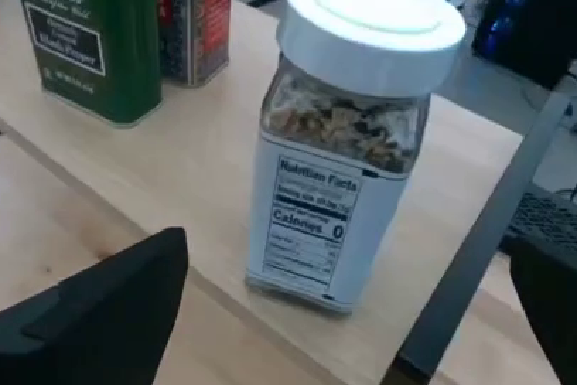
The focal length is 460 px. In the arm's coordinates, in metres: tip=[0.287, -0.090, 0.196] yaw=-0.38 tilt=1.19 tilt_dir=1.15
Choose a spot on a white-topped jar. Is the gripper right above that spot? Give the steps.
White-topped jar: pixel (371, 33)
Going straight down, the gripper lands at: (318, 373)
Gap right in the picture ≈ -0.001 m
Gap up in the picture ≈ 0.027 m
Picture right, in the arm's axes = (cos(yaw), sin(yaw)) = (cos(-0.38), sin(-0.38)) = (0.929, -0.371)
Picture up, in the arm's axes = (-sin(yaw), cos(yaw)) = (0.371, 0.929)
Move = gap right · picture right + gap up · picture up = -0.001 · (0.929, -0.371) + 0.027 · (0.371, 0.929) = (0.009, 0.025) m
Target = tip + move = (0.287, -0.090) + (0.009, 0.025) = (0.296, -0.065) m
Distance to move = √(0.009² + 0.025²) = 0.027 m
Lined up (within 0.02 m)? 0.027 ≥ 0.02, so no
